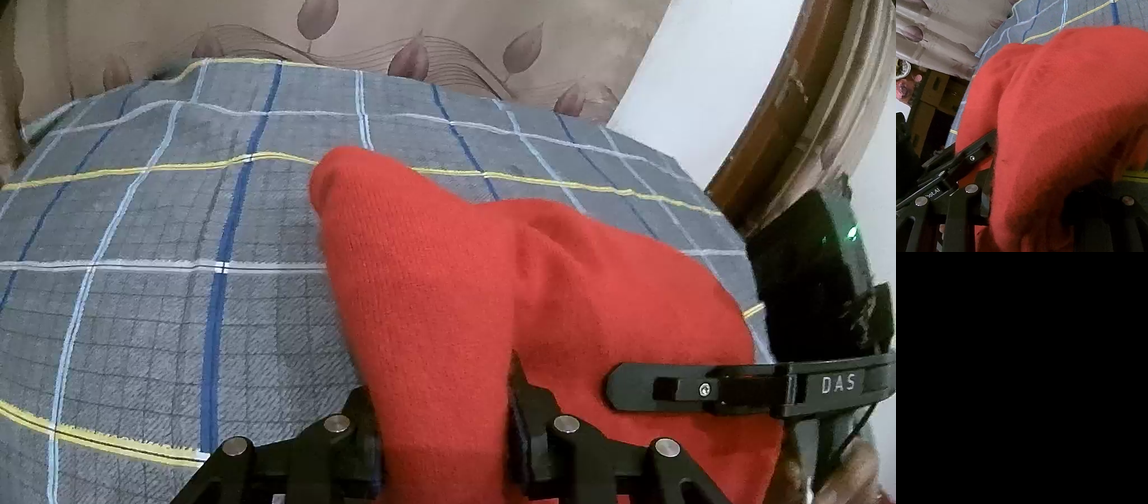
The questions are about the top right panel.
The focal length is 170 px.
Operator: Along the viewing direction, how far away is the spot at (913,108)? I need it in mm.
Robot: Somewhere near 961 mm.
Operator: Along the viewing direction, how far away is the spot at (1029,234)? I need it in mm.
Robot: Somewhere near 76 mm.
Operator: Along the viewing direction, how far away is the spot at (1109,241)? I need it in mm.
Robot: Somewhere near 48 mm.
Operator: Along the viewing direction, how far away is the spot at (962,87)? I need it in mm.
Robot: Somewhere near 1107 mm.
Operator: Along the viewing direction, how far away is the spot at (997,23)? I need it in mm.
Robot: Somewhere near 570 mm.
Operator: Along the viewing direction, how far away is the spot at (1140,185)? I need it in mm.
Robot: Somewhere near 97 mm.
